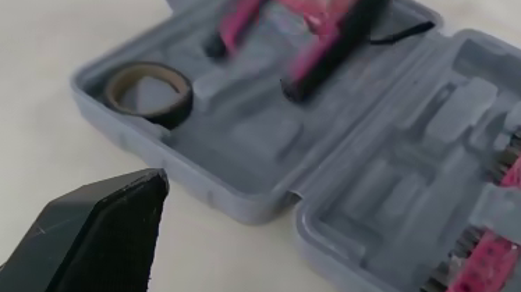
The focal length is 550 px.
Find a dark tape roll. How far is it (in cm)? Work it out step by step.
Pixel: (169, 117)
Opposite edges: (110, 78), (191, 105)
Span in pixels = √((191 − 110)² + (105 − 78)²) = 85 px
Real span ≈ 4.4 cm
Depth = focal length × real span ÷ span in pixels = 550 × 4.4 ÷ 85 = 28.5 cm
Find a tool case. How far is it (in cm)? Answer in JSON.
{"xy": [382, 163], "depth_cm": 26.5}
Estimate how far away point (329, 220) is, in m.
0.234
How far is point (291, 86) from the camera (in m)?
0.223
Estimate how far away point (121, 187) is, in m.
0.084
